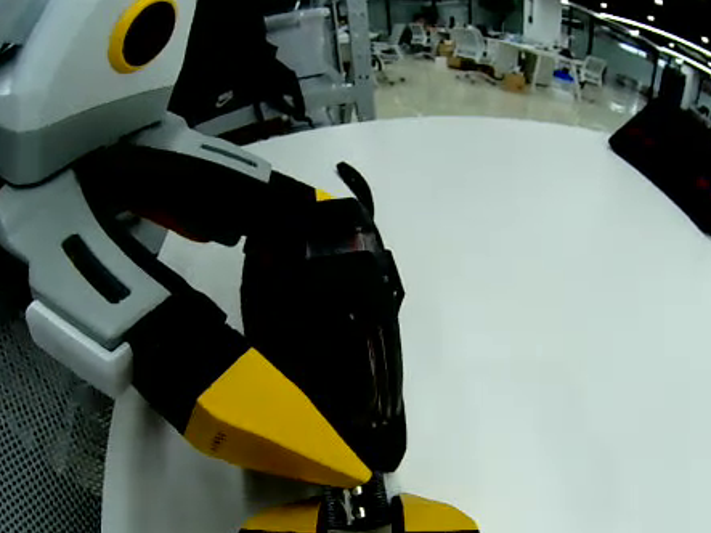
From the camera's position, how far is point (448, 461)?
4.71 inches

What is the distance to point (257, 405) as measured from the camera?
74 mm

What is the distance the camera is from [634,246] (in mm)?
216

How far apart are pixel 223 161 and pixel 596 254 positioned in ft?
0.82

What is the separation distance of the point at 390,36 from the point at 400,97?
2.39m

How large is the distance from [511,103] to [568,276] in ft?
10.58

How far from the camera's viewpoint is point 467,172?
12.50 inches

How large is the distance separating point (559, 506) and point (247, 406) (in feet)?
0.42

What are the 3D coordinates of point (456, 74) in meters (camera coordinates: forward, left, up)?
(3.482, -1.160, 2.341)

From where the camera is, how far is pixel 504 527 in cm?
9.4

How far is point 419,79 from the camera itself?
328.9 centimetres

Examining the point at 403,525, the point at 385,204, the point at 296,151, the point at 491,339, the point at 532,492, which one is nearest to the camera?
the point at 403,525

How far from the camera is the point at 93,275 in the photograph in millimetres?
72

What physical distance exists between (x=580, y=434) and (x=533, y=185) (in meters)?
0.25

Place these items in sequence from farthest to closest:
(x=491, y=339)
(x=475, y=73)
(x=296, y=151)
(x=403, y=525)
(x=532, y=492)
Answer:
(x=475, y=73), (x=296, y=151), (x=491, y=339), (x=532, y=492), (x=403, y=525)

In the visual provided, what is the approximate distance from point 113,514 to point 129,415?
57mm

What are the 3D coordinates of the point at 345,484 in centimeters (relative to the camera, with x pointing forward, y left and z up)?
(8.1, 0.3, -6.0)

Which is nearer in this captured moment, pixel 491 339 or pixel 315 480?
pixel 315 480

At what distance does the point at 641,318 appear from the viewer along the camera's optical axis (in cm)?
16.0

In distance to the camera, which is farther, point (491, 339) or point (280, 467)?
point (491, 339)

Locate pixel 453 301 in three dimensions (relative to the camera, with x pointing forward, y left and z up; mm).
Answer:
(190, -56, -19)

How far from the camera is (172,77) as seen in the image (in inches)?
4.46

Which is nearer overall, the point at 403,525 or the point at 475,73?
the point at 403,525
